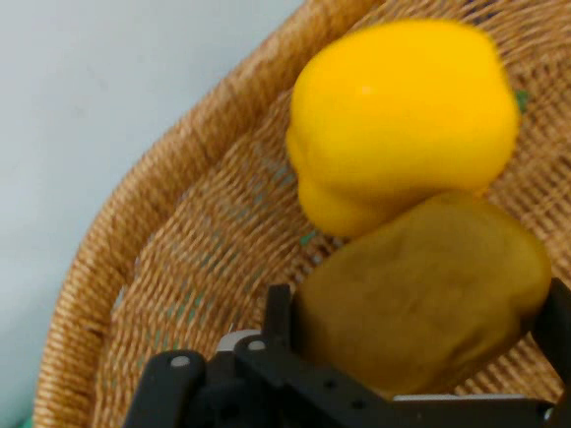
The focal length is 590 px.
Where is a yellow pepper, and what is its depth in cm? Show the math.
Position in the image: (399, 118)
Edge pixels: (289, 157), (507, 81)
Span in pixels = √((507 - 289)² + (157 - 81)²) = 231 px
Physical span ≈ 7.4 cm
Distance from the camera = focal length · physical span / span in pixels = 590 · 7.4 / 231 = 18.9 cm
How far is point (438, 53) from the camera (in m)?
0.179
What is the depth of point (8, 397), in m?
0.289
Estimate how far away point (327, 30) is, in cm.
22.3
